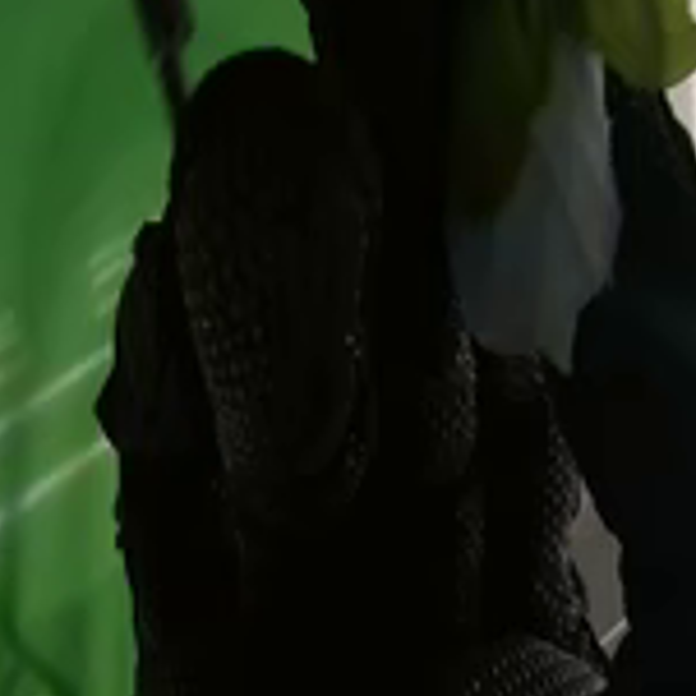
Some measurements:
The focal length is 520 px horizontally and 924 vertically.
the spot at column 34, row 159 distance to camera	112.0 cm.
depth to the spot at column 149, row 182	120.5 cm.
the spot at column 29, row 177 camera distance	112.1 cm.
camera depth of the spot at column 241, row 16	114.0 cm.
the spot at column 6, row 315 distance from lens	113.9 cm.
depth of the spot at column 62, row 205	115.0 cm.
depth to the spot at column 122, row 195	118.9 cm.
